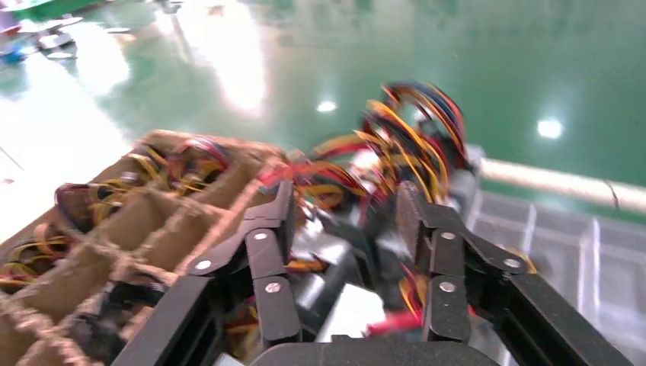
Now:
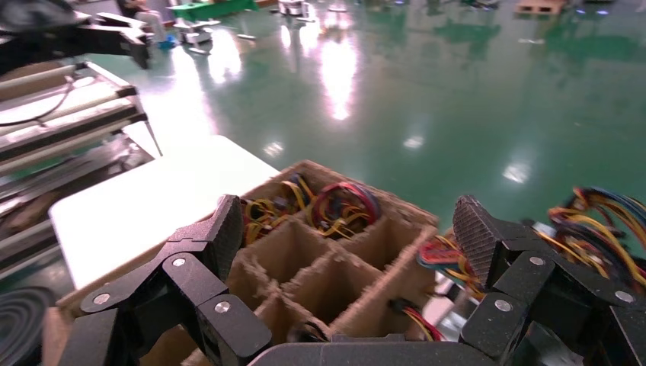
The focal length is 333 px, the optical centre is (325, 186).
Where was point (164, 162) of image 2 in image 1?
[34, 180]
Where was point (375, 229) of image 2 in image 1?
[232, 177]
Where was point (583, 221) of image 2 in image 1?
[377, 109]
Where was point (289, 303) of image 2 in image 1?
[140, 267]
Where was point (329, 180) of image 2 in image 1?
[182, 143]
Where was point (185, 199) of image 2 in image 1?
hidden
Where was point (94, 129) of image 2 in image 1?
out of view
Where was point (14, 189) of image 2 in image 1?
out of view
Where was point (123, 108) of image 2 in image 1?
out of view
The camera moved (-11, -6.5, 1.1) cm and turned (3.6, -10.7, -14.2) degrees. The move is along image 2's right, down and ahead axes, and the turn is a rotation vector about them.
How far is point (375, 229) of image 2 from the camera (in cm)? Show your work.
Same point in image 1: (232, 177)
Lens distortion: small
Without the rotation = (232, 177) rotated by (-3.6, 10.7, 14.2) degrees = (298, 183)
Disparity in x = 298 − 375 = -77 px
Pixels from centre = 298 − 325 = -27 px
Depth = (focal length × move right − pixels from centre × move ahead) ÷ disparity = (333 × (-11) − (-27) × 1.1) ÷ (-77) = (-3663 − (-29.7)) ÷ (-77) = -3633.3 ÷ (-77) = 47.2 cm
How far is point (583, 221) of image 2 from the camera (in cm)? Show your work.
Same point in image 1: (377, 109)
Lens distortion: small
Without the rotation = (377, 109) rotated by (-3.6, 10.7, 14.2) degrees = (458, 151)
Disparity in x = 458 − 583 = -125 px
Pixels from centre = 458 − 325 = 133 px
Depth = (focal length × move right − pixels from centre × move ahead) ÷ disparity = (333 × (-11) − 133 × 1.1) ÷ (-125) = (-3663 − 146.3) ÷ (-125) = -3809.3 ÷ (-125) = 30.5 cm
